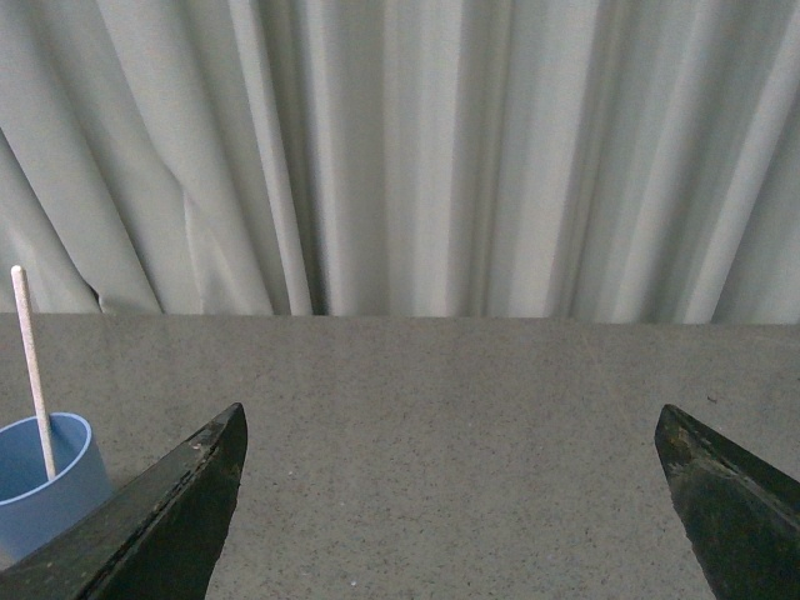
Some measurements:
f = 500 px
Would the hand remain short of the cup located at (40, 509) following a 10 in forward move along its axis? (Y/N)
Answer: N
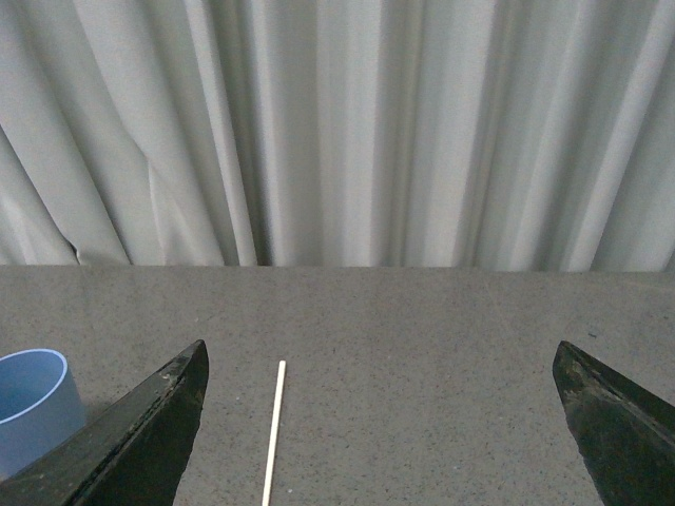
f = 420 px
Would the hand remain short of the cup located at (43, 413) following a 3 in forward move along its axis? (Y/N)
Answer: Y
